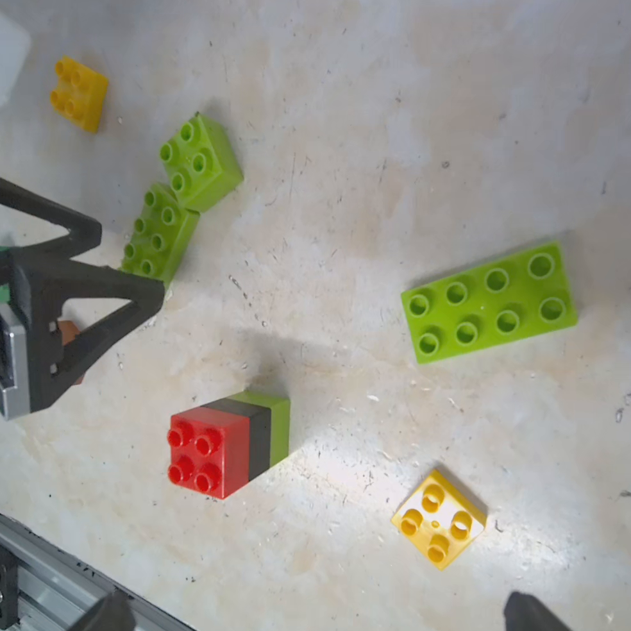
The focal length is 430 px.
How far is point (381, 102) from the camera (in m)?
0.19
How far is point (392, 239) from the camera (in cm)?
20.0
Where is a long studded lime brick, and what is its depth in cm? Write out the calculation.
Pixel: (504, 302)
Edge pixels: (478, 266), (498, 344)
Apparent size = √((498 - 478)² + (344 - 266)²) = 81 px
Actual size ≈ 3.1 cm
Distance from the camera = focal length × actual size / apparent size = 430 × 3.1 / 81 = 16.5 cm
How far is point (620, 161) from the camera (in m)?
0.16
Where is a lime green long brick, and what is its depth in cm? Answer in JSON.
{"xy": [167, 225], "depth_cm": 24.2}
